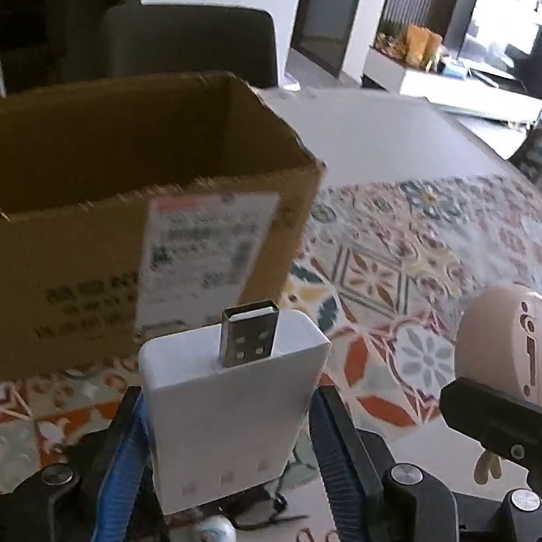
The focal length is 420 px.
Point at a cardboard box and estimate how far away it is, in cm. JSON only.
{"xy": [82, 221], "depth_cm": 19.3}
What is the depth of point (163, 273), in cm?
24.7
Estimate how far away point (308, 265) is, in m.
0.40
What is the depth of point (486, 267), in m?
0.44
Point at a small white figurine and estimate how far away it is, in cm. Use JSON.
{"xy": [214, 532], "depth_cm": 21.1}
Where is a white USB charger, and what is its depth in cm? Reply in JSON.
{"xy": [229, 389], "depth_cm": 10.1}
